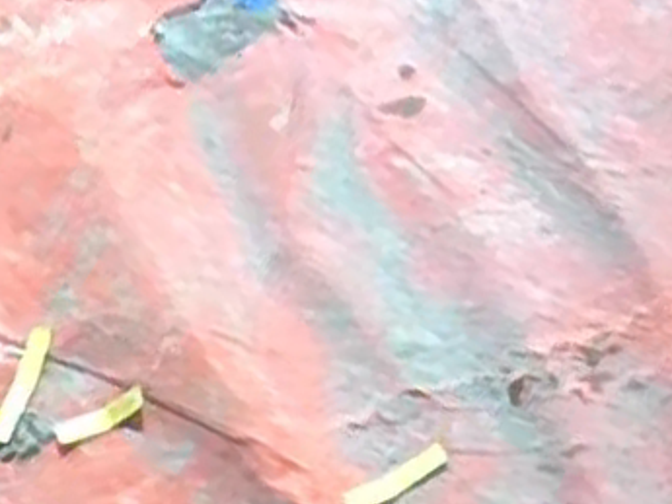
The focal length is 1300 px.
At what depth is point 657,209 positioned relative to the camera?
30.06 inches

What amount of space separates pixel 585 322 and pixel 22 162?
35.7 cm

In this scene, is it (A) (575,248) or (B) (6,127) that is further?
(B) (6,127)

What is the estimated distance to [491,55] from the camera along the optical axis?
2.779 feet

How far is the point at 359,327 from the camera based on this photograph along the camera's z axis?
745 mm

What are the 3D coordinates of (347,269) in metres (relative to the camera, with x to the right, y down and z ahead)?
(0.007, 0.010, 0.767)

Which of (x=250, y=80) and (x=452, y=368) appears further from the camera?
(x=250, y=80)

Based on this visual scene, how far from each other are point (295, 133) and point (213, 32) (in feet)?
0.341

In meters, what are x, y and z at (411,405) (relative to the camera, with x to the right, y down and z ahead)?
(0.042, 0.085, 0.714)

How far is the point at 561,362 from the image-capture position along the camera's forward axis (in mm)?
715

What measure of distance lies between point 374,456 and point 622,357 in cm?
14.8

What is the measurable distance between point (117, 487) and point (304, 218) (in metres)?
0.194

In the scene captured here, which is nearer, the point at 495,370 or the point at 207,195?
the point at 495,370

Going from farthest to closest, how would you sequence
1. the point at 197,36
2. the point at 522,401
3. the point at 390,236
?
the point at 197,36 > the point at 390,236 > the point at 522,401

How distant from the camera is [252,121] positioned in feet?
2.688

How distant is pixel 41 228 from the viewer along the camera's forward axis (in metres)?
0.791

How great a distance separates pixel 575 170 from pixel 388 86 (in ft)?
0.462

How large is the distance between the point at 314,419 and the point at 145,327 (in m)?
0.110

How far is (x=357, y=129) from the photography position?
822 millimetres

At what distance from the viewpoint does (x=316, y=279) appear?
763 millimetres

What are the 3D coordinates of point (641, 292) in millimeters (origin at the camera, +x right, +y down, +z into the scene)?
(173, 23, 727)

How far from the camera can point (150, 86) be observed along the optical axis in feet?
2.778

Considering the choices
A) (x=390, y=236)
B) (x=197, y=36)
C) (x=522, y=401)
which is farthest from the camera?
(x=197, y=36)
